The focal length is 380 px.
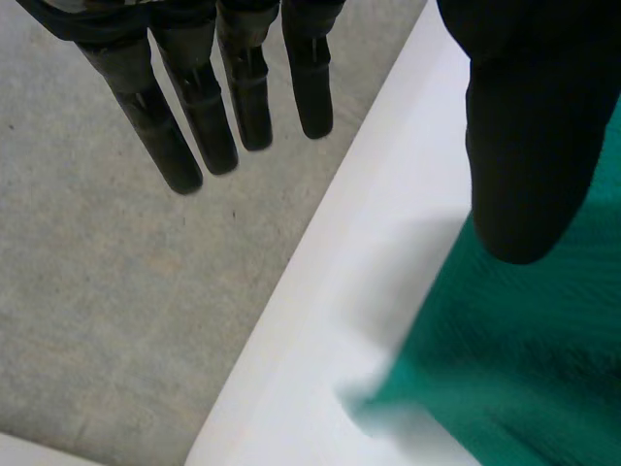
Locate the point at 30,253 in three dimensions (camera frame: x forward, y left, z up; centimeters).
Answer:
(45.4, 33.8, -2.1)

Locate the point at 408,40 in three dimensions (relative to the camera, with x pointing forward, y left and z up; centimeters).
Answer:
(57.6, -14.7, 29.9)

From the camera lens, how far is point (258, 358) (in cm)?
45.2

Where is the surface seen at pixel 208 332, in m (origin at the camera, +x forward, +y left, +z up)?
(0.517, 0.140, -0.131)

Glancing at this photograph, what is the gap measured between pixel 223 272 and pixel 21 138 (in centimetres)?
28.7

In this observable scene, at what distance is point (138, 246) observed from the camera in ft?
1.598

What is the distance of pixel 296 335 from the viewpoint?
38.4 cm

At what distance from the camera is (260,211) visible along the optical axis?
20.85 inches

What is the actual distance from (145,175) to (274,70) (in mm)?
226

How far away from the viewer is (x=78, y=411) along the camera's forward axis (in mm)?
476

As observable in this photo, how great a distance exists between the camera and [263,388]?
0.391 m

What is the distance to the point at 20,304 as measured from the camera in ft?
1.487

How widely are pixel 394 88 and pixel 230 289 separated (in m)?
0.350

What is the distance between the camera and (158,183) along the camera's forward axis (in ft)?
1.612

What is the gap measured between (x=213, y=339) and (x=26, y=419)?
0.777ft

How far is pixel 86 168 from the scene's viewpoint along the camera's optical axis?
467 millimetres

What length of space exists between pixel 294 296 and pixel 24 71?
415 mm

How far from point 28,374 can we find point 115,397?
0.104m
